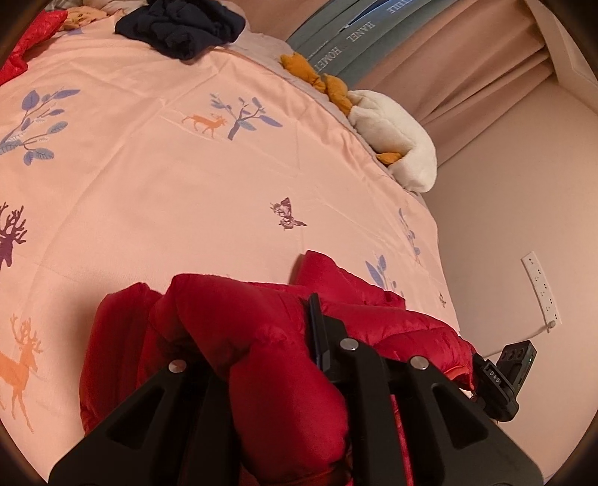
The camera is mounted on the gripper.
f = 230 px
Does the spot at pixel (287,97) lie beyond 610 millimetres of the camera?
No.
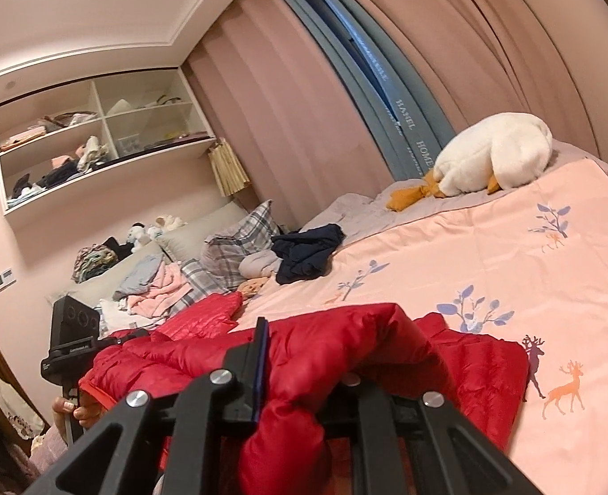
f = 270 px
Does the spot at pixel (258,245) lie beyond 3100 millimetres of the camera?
No.
